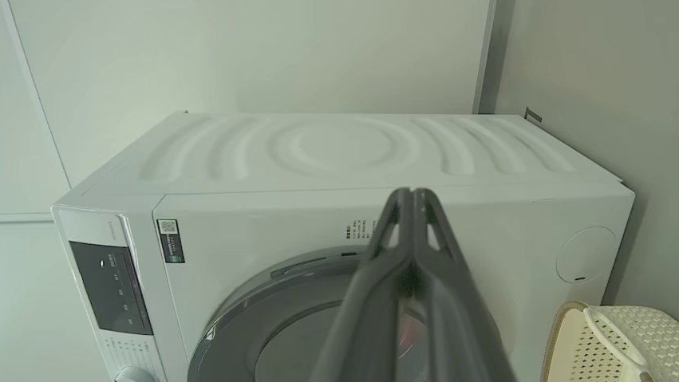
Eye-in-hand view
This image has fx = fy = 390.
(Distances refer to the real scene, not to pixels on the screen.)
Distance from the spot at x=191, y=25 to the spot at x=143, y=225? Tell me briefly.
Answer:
My estimate is 507 millimetres.
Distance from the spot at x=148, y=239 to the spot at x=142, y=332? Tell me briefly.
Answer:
My estimate is 133 millimetres.
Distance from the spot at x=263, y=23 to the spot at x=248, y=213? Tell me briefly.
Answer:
My estimate is 495 millimetres.
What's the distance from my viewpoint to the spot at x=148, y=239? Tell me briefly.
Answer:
I'd estimate 446 millimetres.
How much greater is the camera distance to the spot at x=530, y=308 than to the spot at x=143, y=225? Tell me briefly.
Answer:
Estimated 73 millimetres.
